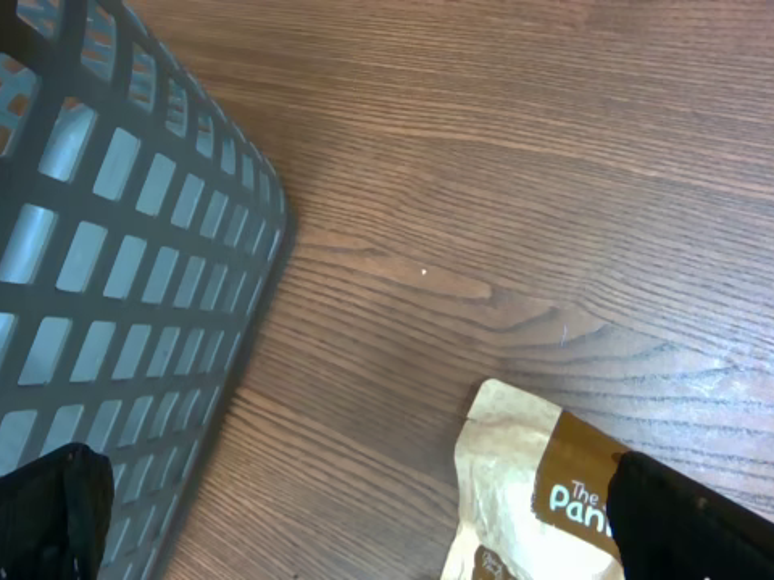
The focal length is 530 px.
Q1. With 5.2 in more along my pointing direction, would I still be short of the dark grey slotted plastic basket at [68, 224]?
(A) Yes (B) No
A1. B

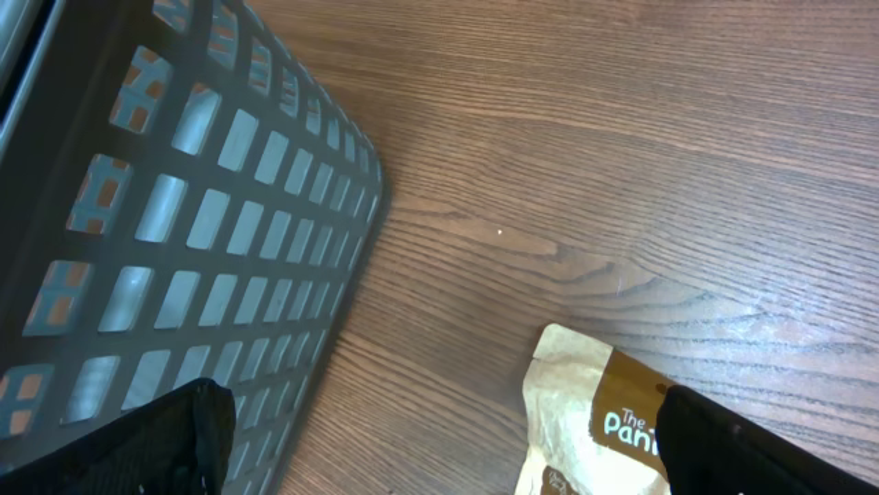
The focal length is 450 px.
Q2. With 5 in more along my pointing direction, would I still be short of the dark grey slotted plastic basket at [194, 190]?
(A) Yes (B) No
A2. B

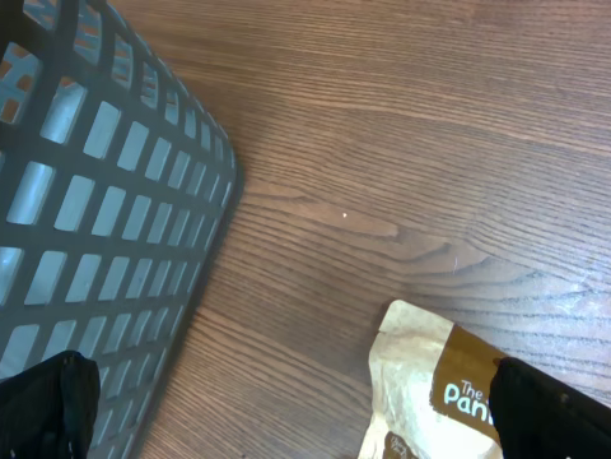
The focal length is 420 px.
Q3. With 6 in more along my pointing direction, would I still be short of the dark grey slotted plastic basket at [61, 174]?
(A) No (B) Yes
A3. A

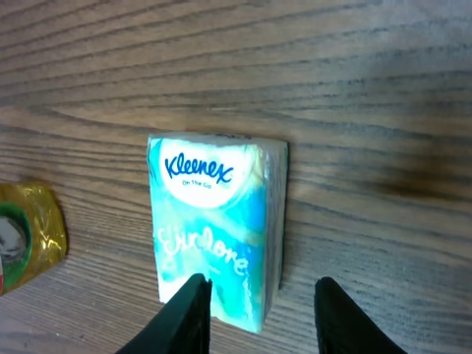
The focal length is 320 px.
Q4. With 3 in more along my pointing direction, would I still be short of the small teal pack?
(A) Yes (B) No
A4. B

